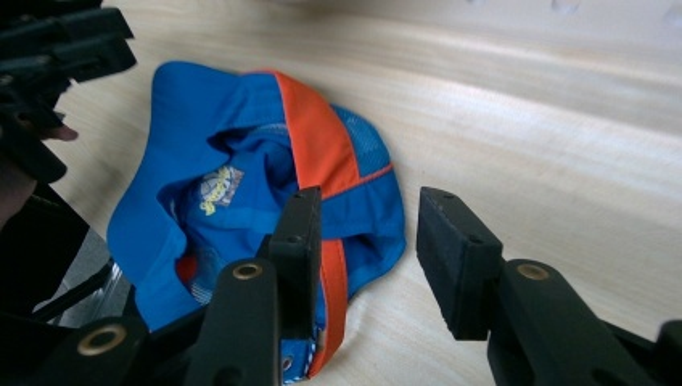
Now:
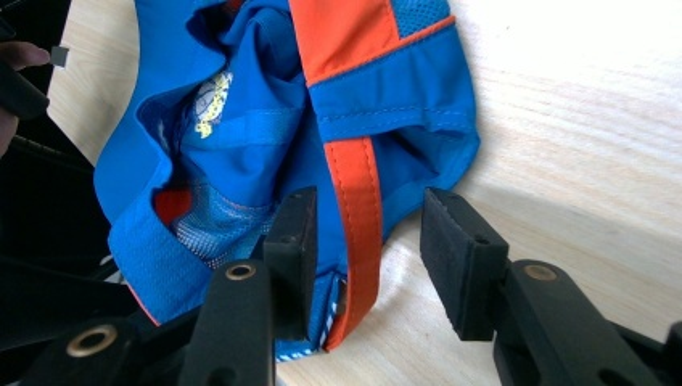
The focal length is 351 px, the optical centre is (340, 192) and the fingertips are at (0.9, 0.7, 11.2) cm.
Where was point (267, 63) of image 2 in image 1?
[271, 177]
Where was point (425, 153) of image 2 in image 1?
[374, 245]
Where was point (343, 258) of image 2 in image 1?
[321, 313]
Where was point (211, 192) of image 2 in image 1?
[218, 260]
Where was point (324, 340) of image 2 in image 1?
[307, 370]
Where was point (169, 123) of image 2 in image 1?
[178, 200]
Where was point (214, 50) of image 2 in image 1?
[222, 152]
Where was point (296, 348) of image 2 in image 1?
[288, 376]
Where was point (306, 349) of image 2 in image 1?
[295, 377]
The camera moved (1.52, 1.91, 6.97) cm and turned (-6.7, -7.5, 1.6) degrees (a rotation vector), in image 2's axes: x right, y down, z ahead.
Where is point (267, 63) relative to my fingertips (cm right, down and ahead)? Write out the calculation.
Match in image 1: (271, 177)
Lens distortion: small
Corrected for the turn = (271, 177) rotated by (6.7, 7.5, -1.6) degrees = (316, 137)
Shift in y = 137 - 63 = 74 px
Pixels from centre = 137 - 192 = -55 px
Depth = (focal length × move down - pixels from centre × move ahead) / shift = (351 × 1.91 - (-55) × 6.97) / 74 = (670.41 - (-383.35)) / 74 = 1053.76 / 74 = 14.2 cm
Right of the camera = (x - centre x) × depth / focal length = (267 - 340) × 14.2 / 351 = -3.0 cm
Down from the camera = (y - centre y) × depth / focal length = (63 - 192) × 14.2 / 351 = -5.2 cm
From the fingertips = (right, down, depth) - fingertips = (-3.0, -5.2, 14.2) - (0.9, 0.7, 11.2) = (-3.9, -5.9, 3.0) cm
Would closing now pinch that exact spot? no
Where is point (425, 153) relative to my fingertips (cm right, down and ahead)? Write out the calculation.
Match in image 1: (374, 245)
Lens distortion: small
Corrected for the turn = (374, 245) rotated by (6.7, 7.5, -1.6) degrees = (422, 203)
Shift in y = 203 - 153 = 50 px
Pixels from centre = 203 - 192 = 11 px
Depth = (focal length × move down - pixels from centre × move ahead) / shift = (351 × 1.91 - 11 × 6.97) / 50 = (670.41 - 76.67) / 50 = 593.74 / 50 = 11.9 cm
Right of the camera = (x - centre x) × depth / focal length = (425 - 340) × 11.9 / 351 = 2.9 cm
Down from the camera = (y - centre y) × depth / focal length = (153 - 192) × 11.9 / 351 = -1.3 cm
From the fingertips = (right, down, depth) - fingertips = (2.9, -1.3, 11.9) - (0.9, 0.7, 11.2) = (2.0, -2.0, 0.7) cm
Would closing now pinch that exact spot? maybe
